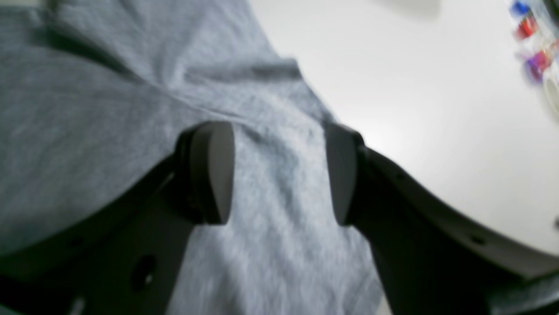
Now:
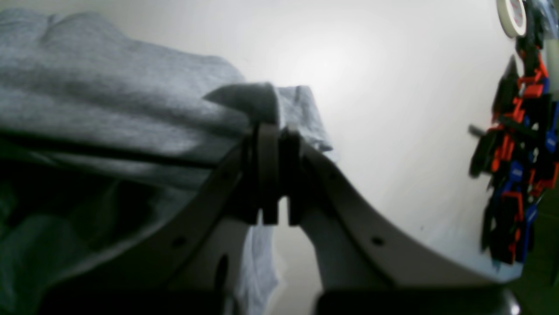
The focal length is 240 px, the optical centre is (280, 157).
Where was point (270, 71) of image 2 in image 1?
hidden
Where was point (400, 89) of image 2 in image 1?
[475, 193]
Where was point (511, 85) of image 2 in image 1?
out of view
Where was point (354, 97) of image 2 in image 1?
hidden
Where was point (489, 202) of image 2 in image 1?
out of view
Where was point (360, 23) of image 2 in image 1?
[423, 139]
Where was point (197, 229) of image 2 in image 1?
on the gripper
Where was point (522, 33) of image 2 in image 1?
out of view
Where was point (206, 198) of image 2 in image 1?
on the gripper
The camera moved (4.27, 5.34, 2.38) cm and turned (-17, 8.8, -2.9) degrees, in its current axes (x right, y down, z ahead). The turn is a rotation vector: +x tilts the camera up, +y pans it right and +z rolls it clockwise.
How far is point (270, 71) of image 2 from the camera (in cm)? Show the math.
Same point in image 1: hidden, so can't triangulate
Depth by eye ≈ 22.9 cm
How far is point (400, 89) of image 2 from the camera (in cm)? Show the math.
Same point in image 1: (475, 193)
Lens distortion: small
Without the rotation = (475, 193) rotated by (17, -8.8, 2.9) degrees = (419, 129)
Disparity in y = 129 - 89 = 40 px
Pixels from centre = 129 - 157 = -28 px
Depth = (focal length × move down - pixels from centre × move ahead) / disparity = (240 × 5.34 - (-28) × 2.38) / 40 = (1281.6 - (-66.64)) / 40 = 1348.24 / 40 = 33.7 cm
